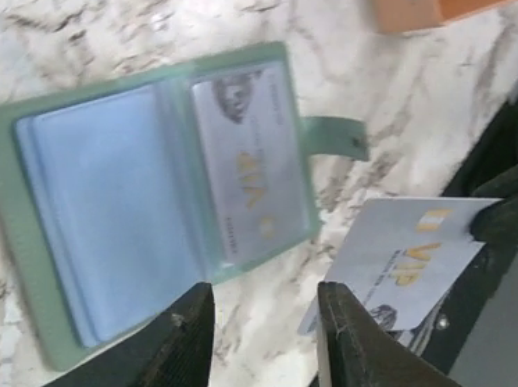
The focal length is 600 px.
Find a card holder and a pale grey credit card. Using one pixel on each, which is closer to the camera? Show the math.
Card holder: at (147, 167), depth ≈ 25.5 cm
Pale grey credit card: at (242, 100), depth ≈ 28.8 cm
Comparison: 25.5 < 28.8
Answer: card holder
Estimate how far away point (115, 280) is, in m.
0.248
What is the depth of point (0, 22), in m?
0.212
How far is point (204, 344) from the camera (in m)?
0.119
